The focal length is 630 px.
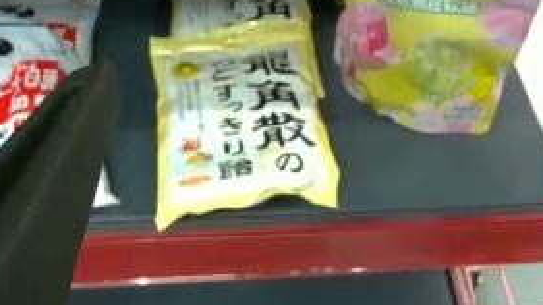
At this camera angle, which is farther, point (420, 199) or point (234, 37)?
point (234, 37)

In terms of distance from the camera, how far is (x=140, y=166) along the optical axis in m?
0.46

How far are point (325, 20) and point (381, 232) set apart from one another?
0.22m

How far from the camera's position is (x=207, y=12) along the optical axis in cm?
55.6

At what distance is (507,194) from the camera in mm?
448

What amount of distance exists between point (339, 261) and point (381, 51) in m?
0.15

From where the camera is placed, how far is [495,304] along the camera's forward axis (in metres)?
0.82

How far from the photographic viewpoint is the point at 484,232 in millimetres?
445

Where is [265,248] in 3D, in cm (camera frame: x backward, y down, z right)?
(-43.9, 6.4, -0.3)

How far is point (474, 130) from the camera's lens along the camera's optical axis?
19.06 inches

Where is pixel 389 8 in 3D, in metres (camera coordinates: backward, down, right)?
(-0.440, -0.102, 0.084)

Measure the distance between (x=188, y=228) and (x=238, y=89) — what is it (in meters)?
0.12

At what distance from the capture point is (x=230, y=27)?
1.770 feet

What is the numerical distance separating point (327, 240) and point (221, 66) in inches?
6.38

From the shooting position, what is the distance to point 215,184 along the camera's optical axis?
1.399 ft

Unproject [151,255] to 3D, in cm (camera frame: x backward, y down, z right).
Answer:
(-43.7, 6.8, -7.9)

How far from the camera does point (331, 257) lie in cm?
44.8

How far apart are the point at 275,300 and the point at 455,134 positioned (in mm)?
399

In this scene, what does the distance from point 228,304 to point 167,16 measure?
0.39 meters
